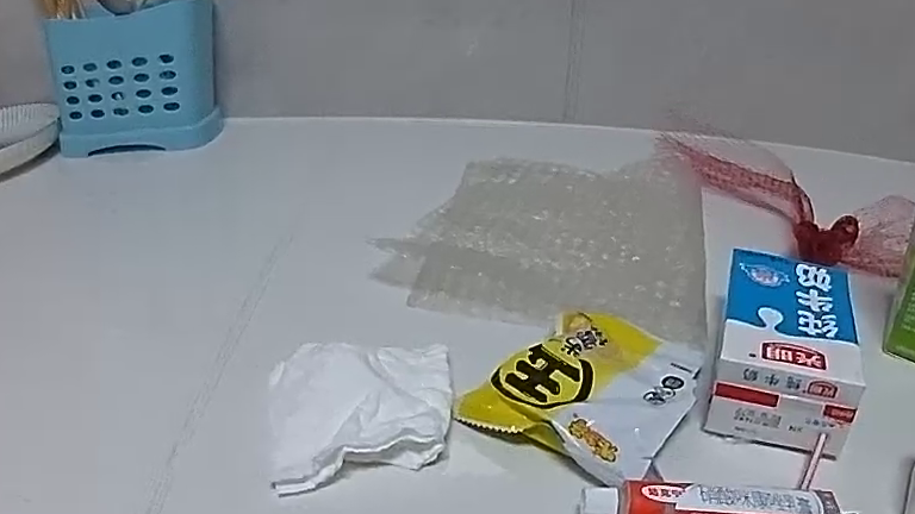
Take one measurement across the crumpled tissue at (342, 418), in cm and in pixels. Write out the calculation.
True span ≈ 7.9 cm
Edges: (268, 420), (452, 416)
Span in pixels = √((452 − 268)² + (420 − 416)²) = 184 px
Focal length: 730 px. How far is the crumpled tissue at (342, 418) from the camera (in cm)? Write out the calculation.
Distance from the camera = focal length × true span / span in pixels = 730 × 7.9 / 184 = 31.3 cm
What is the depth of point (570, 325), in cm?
34.3
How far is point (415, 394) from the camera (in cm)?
30.8
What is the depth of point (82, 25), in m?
0.505
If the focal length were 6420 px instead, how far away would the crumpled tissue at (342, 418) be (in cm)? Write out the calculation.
Distance from the camera = focal length × true span / span in pixels = 6420 × 7.9 / 184 = 275.6 cm
